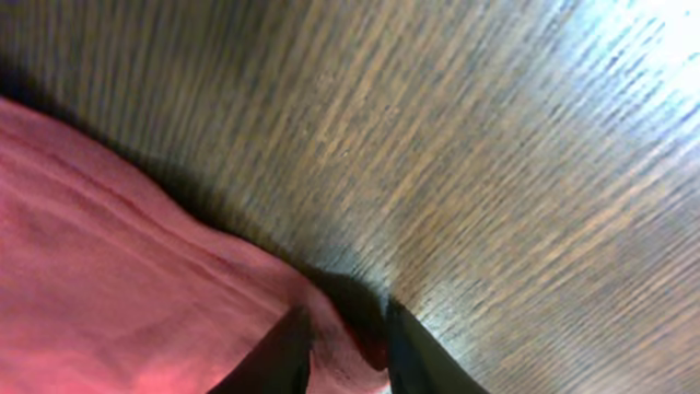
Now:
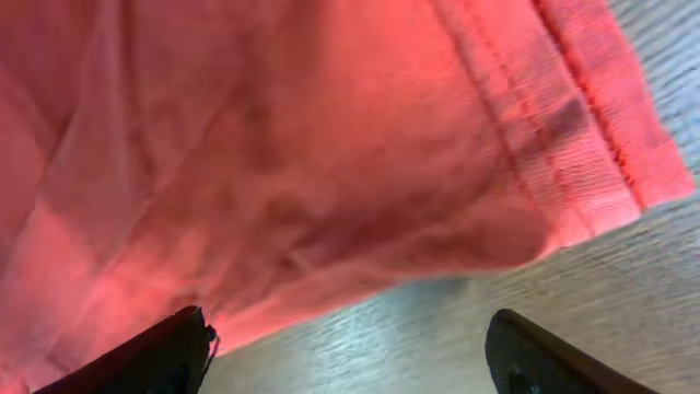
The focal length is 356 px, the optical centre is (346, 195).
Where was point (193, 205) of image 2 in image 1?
out of view
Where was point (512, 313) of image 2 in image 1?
on the gripper
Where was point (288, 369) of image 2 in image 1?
out of view
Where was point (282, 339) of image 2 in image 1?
out of view
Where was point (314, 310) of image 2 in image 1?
out of view
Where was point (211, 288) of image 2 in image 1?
out of view
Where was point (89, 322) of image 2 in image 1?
out of view
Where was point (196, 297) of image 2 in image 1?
out of view
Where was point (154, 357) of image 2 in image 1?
on the gripper
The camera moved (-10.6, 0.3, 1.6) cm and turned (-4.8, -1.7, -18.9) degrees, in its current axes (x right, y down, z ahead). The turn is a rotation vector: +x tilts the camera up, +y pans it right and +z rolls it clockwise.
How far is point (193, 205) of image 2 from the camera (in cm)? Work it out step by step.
Match in image 1: out of view, so can't triangulate
Depth by eye ≈ 13.6 cm
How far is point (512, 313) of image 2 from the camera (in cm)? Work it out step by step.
Match in image 1: it moves with the camera, so can't triangulate
Depth by eye ≈ 8.7 cm
